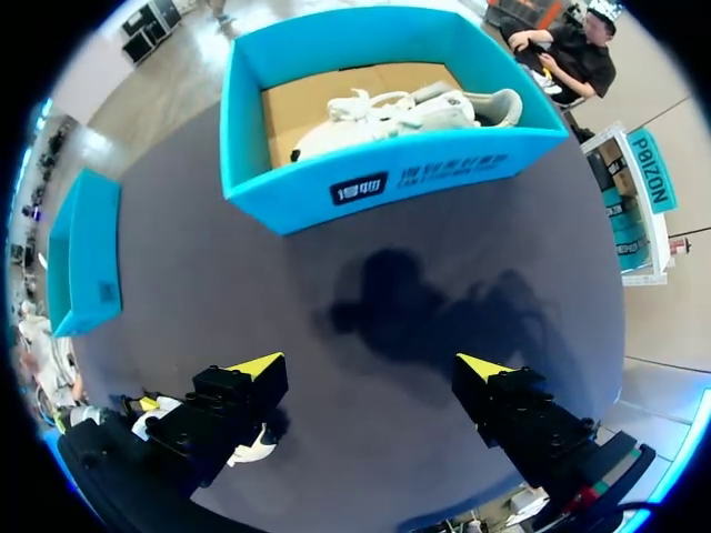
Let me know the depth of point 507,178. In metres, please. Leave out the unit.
0.31
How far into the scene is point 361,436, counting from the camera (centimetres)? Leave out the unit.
27
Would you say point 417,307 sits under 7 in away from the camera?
nope
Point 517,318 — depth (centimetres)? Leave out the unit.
29
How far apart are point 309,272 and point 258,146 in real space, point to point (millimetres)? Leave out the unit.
177
